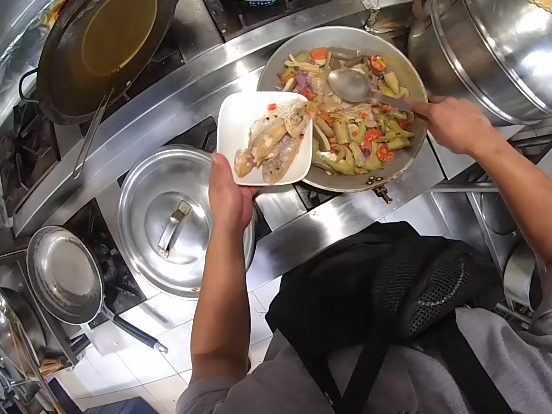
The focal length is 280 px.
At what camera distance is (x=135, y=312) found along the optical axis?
693mm

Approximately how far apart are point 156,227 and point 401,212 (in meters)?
1.19

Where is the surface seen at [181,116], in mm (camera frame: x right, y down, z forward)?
(-242, -215, 627)

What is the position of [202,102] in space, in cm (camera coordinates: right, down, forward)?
(-18.7, -24.7, 61.8)

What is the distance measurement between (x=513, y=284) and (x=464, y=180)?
1.792ft

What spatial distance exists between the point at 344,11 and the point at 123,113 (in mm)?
570

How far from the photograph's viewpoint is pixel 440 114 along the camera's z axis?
319 millimetres

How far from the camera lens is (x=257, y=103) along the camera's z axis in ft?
1.44

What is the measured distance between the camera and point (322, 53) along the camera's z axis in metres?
0.54

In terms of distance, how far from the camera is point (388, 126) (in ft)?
1.73

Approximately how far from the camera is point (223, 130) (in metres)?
0.42

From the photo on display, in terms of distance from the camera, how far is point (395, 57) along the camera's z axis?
1.656ft

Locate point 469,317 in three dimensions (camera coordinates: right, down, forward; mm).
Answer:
(194, 121, 216)

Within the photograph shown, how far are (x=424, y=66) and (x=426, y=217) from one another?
3.292 ft

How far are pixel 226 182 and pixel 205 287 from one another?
0.16 metres

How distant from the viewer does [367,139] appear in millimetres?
536

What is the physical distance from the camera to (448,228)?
1.18 m
